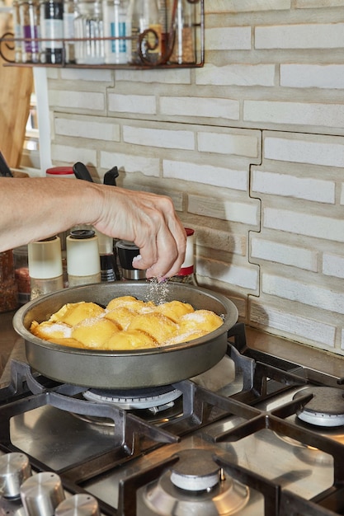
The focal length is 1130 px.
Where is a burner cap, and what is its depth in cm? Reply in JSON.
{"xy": [135, 396], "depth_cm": 136.1}
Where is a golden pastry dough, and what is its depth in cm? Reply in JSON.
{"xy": [126, 324], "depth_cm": 142.0}
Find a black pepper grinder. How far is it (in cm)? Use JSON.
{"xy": [127, 260], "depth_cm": 165.5}
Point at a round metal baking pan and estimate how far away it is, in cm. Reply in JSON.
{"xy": [125, 360], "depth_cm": 128.7}
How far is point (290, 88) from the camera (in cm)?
153.4
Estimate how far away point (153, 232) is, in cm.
139.2
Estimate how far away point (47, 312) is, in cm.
147.2
